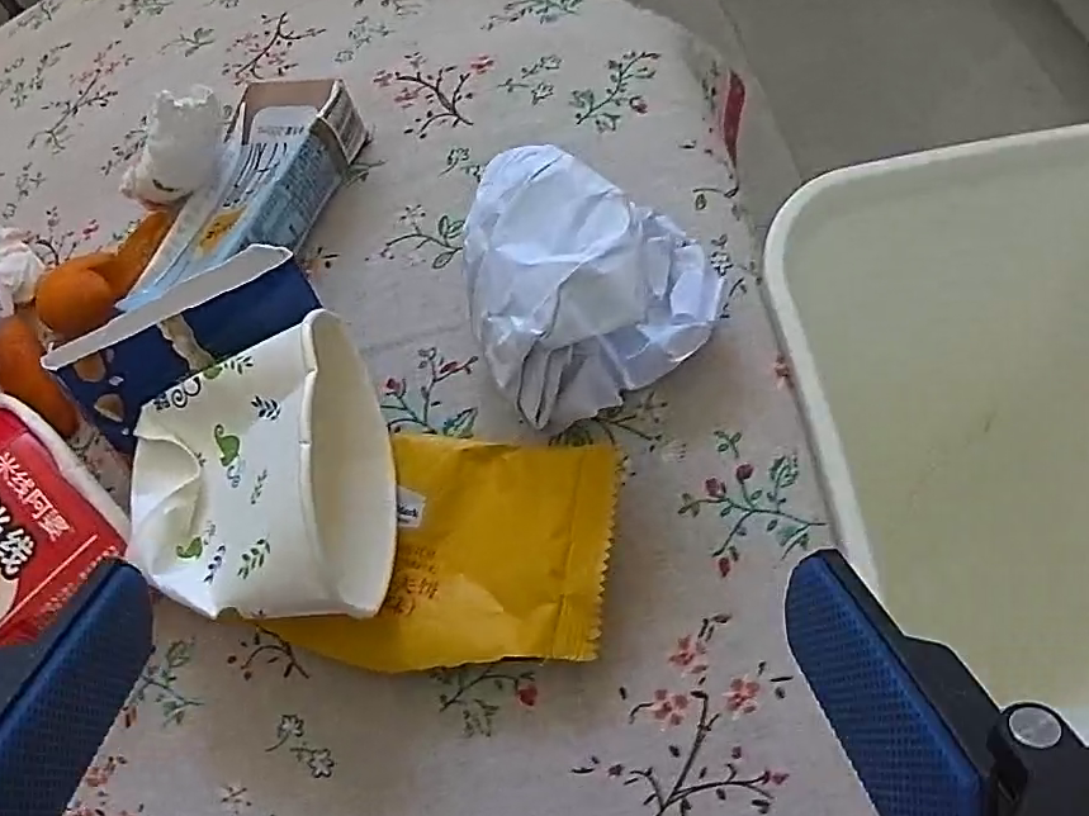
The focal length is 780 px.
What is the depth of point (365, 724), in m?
0.218
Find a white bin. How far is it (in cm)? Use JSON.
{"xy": [1080, 449], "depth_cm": 29.4}
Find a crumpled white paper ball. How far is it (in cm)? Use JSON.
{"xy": [579, 297], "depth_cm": 19.8}
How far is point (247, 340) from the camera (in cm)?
23.9
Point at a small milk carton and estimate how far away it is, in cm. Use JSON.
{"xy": [288, 157], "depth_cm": 29.0}
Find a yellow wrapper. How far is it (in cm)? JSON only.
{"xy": [497, 563], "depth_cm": 21.6}
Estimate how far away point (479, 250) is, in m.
0.213
